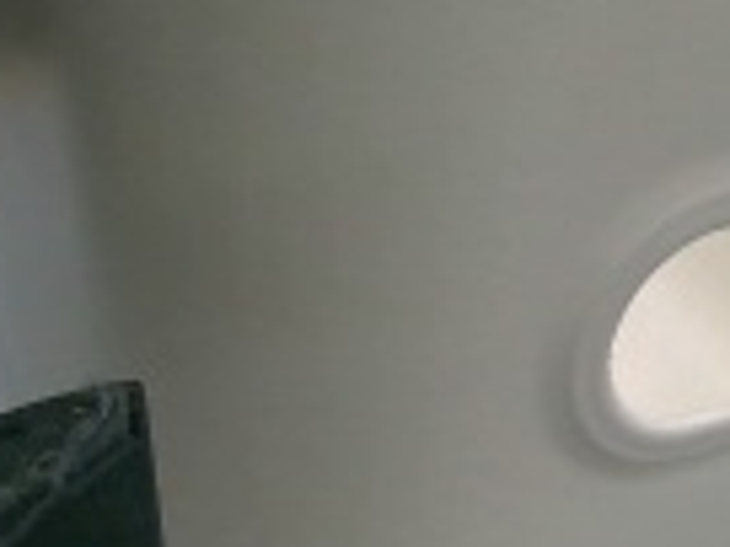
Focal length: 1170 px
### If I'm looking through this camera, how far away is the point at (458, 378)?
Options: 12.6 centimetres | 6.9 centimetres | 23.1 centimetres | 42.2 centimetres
12.6 centimetres

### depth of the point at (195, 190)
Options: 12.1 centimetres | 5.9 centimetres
12.1 centimetres

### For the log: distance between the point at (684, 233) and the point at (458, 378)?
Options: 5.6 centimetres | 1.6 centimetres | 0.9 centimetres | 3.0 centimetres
3.0 centimetres

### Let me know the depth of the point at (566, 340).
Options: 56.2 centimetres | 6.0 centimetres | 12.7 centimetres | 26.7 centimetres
12.7 centimetres

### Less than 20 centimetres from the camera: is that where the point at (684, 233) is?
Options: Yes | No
Yes

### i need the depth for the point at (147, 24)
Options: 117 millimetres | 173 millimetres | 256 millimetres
117 millimetres

